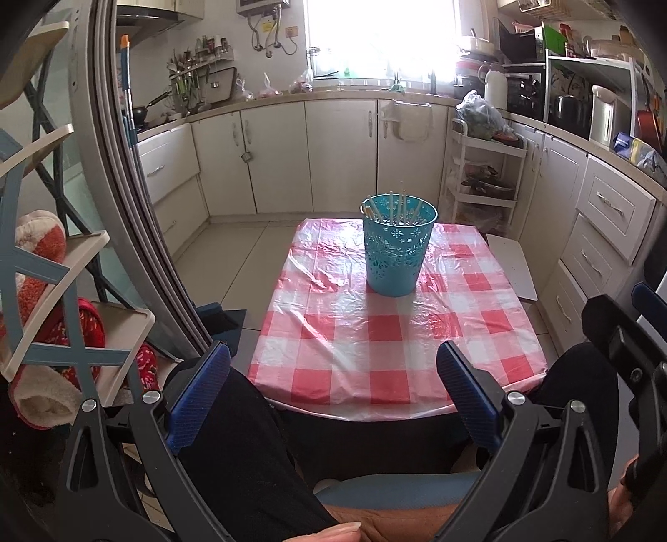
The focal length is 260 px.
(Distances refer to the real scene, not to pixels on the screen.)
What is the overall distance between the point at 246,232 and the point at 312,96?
2.920 ft

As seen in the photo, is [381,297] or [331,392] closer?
[331,392]

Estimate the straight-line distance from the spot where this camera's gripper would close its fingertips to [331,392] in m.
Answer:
0.237

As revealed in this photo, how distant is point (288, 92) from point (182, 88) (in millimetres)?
838

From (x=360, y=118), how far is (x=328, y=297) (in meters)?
1.058

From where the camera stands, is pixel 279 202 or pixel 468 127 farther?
pixel 279 202

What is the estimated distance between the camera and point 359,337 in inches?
15.90

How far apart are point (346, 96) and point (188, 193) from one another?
105.6cm

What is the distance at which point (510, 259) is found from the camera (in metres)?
0.792

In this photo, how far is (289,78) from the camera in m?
1.395

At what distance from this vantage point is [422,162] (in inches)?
48.16

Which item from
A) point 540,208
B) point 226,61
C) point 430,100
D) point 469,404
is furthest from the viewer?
point 226,61

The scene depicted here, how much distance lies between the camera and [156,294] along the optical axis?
1.395ft

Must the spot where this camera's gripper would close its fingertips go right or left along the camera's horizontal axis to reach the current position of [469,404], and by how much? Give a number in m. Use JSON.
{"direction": "right", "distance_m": 0.051}

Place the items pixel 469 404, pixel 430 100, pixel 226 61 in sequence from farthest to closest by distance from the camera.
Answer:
pixel 226 61 > pixel 430 100 > pixel 469 404

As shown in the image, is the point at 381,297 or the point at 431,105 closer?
the point at 381,297

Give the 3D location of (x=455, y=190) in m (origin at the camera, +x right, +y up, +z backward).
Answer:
(0.596, 0.385, -1.090)

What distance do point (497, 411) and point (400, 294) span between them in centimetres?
41.6

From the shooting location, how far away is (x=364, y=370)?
13.92 inches

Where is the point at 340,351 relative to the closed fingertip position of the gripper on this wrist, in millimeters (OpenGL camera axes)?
(14, -90, -252)

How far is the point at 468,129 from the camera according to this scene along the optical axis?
0.883 meters

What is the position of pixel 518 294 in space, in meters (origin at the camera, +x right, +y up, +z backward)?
(0.595, -0.076, -0.657)

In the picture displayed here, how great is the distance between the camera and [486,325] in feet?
1.297

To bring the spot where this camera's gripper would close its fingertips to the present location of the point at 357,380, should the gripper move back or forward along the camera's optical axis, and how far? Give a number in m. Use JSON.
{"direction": "forward", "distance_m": 0.209}

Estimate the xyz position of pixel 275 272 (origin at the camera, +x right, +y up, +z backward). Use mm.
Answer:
(-272, -7, -1224)

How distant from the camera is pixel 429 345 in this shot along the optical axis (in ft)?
1.249

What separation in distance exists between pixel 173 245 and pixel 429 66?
1925mm
